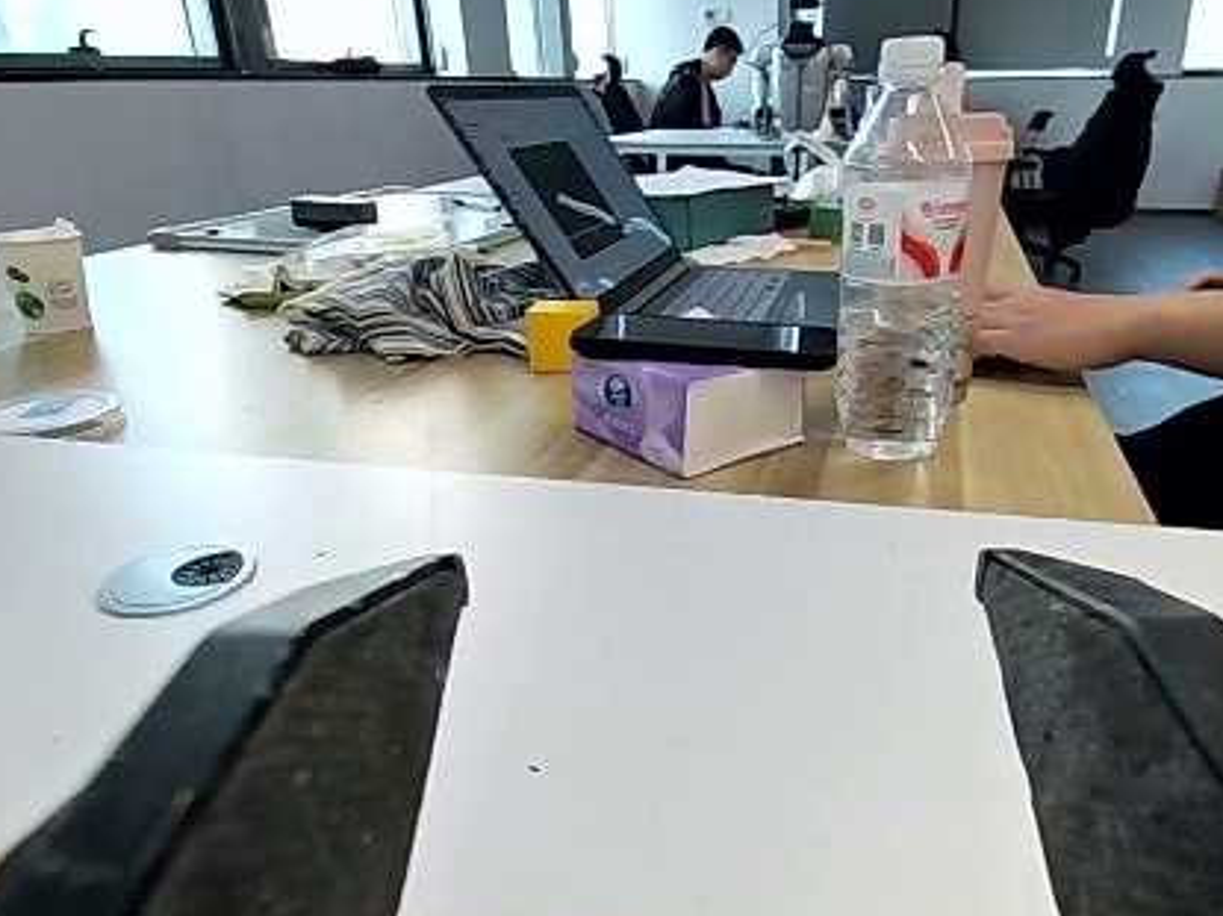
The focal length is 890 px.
What's your best estimate of how long the bottle at x=909, y=163 is? -> Estimated 22.0 centimetres.
Before the grasp: does the bottle at x=909, y=163 fit within a 3 centimetres grip aperture? True or false? -> False.
What is the depth value of the bottle at x=909, y=163? -> Estimated at 47.4 centimetres.
